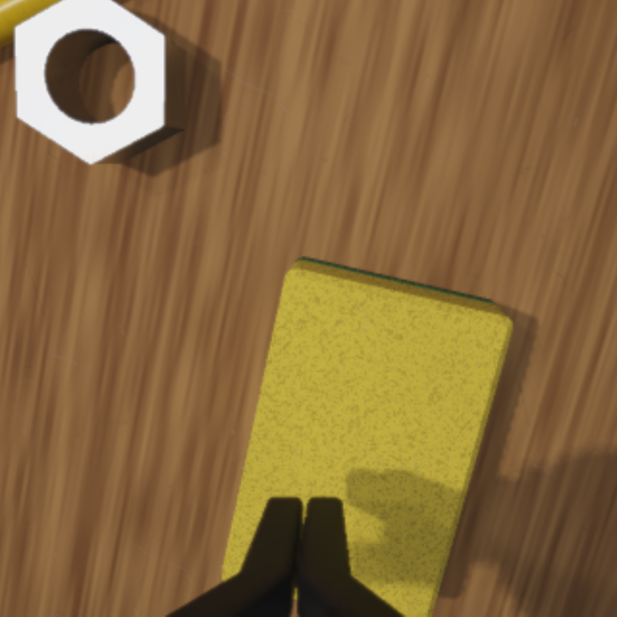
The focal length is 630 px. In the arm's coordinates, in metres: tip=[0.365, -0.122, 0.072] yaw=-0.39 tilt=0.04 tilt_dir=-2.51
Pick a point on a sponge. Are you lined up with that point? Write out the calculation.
Sponge: pixel (375, 419)
Spot straight below the gripper: (315, 456)
Offset right in the picture ≈ 0.017 m
Offset up in the picture ≈ 0.011 m
Picture right, in the arm's axes = (cos(yaw), sin(yaw)) = (cos(-0.39), sin(-0.39)) = (0.925, -0.380)
Picture up, in the arm's axes = (-sin(yaw), cos(yaw)) = (0.380, 0.925)
Move = offset right × picture right + offset up × picture up = 0.017 × (0.925, -0.380) + 0.011 × (0.380, 0.925) = (0.020, 0.004) m
Target = tip + move = (0.365, -0.122) + (0.020, 0.004) = (0.385, -0.118) m
Length of the move = √(0.020² + 0.004²) = 0.02040 m
Lined up (within 0.02 m)? 0.02040 ≥ 0.02, so no
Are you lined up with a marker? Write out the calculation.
Marker: pixel (26, 0)
Spot straight below the gripper: (315, 456)
Offset right in the picture ≈ -0.077 m
Offset up in the picture ≈ 0.123 m
Picture right, in the arm's axes = (cos(yaw), sin(yaw)) = (cos(-0.39), sin(-0.39)) = (0.925, -0.380)
Picture up, in the arm's axes = (-sin(yaw), cos(yaw)) = (0.380, 0.925)
Move = offset right × picture right + offset up × picture up = -0.077 × (0.925, -0.380) + 0.123 × (0.380, 0.925) = (-0.024, 0.143) m
Target = tip + move = (0.365, -0.122) + (-0.024, 0.143) = (0.341, 0.021) m
Length of the move = √((-0.024)² + 0.143²) = 0.145 m
Lined up (within 0.02 m)? 0.145 ≥ 0.02, so no
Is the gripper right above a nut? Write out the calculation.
Nut: pixel (60, 66)
Spot straight below the gripper: (315, 456)
Offset right in the picture ≈ -0.069 m
Offset up in the picture ≈ 0.106 m
Picture right, in the arm's axes = (cos(yaw), sin(yaw)) = (cos(-0.39), sin(-0.39)) = (0.925, -0.380)
Picture up, in the arm's axes = (-sin(yaw), cos(yaw)) = (0.380, 0.925)
Move = offset right × picture right + offset up × picture up = -0.069 × (0.925, -0.380) + 0.106 × (0.380, 0.925) = (-0.024, 0.124) m
Target = tip + move = (0.365, -0.122) + (-0.024, 0.124) = (0.341, 0.002) m
Length of the move = √((-0.024)² + 0.124²) = 0.126 m
Lined up (within 0.02 m)? 0.126 ≥ 0.02, so no
